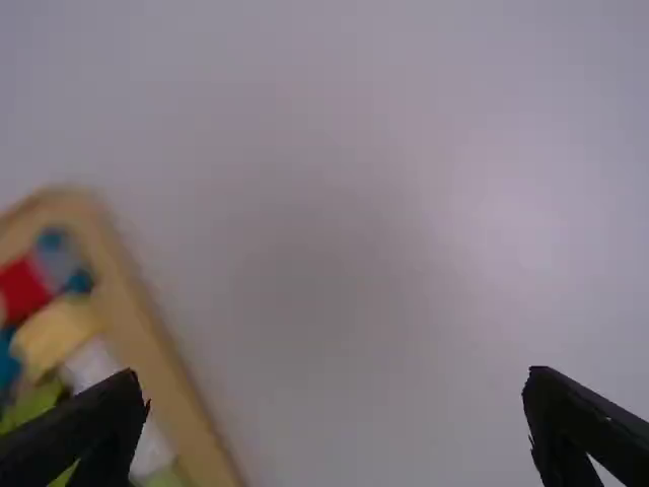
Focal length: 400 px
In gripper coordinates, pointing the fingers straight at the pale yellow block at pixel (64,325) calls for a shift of 17.6 centimeters to the left and 8.6 centimeters down.
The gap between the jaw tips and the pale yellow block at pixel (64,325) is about 24.0 centimeters.
